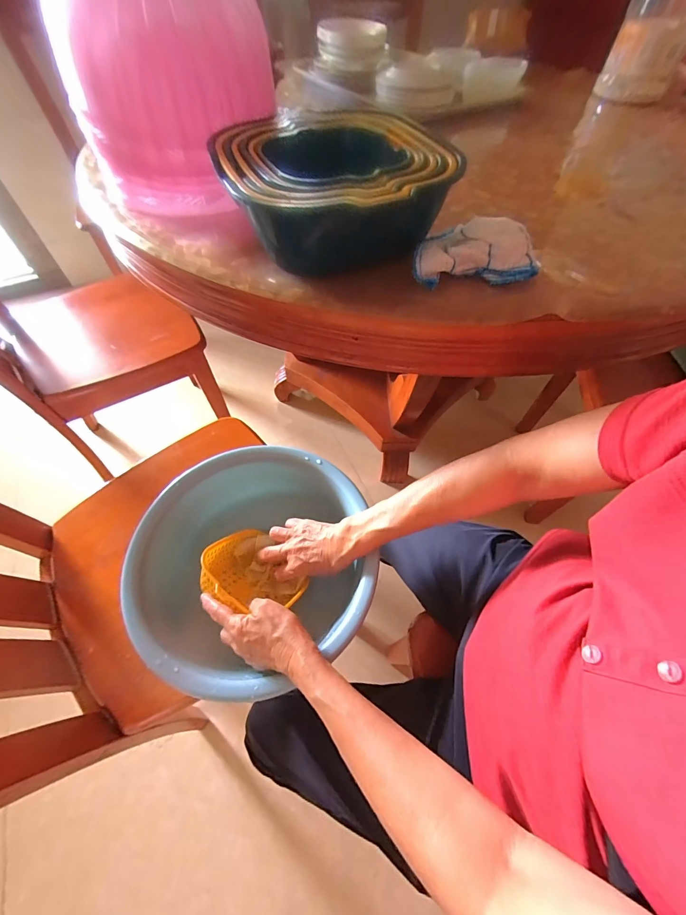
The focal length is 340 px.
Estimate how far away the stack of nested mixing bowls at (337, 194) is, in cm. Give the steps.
Edges: (211, 162), (466, 162)
Real size ≈ 28.6 cm
Size in the image = 466 - 211 = 255 px
Distance from the camera = focal length × real size / size in the image = 340 × 28.6 / 255 = 38.1 cm
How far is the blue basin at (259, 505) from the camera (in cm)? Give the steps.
Edges: (121, 574), (378, 574)
Real size ≈ 35.5 cm
Size in the image = 378 - 121 = 257 px
Distance from the camera = focal length × real size / size in the image = 340 × 35.5 / 257 = 47.0 cm
